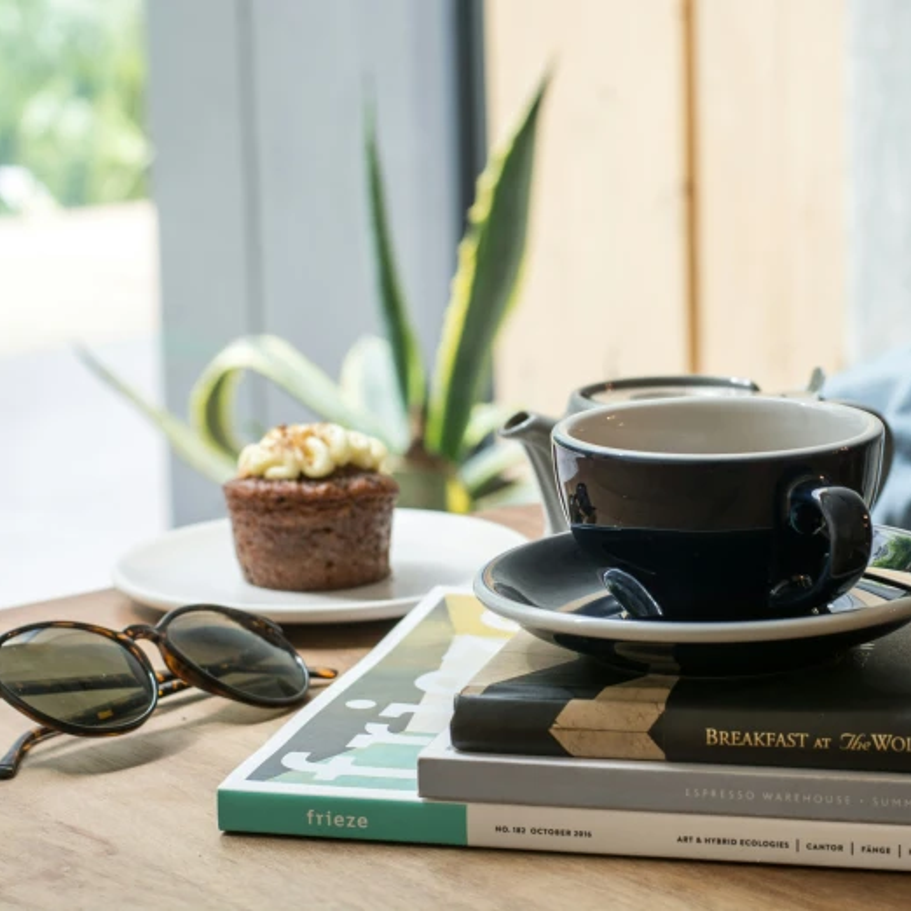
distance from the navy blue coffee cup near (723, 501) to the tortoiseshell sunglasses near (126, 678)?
about 24.4 cm
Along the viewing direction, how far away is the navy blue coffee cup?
about 66.3 cm
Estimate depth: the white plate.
about 95.3 cm
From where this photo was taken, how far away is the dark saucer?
about 66.6 cm
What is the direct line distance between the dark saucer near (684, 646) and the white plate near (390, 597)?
about 30.9 cm
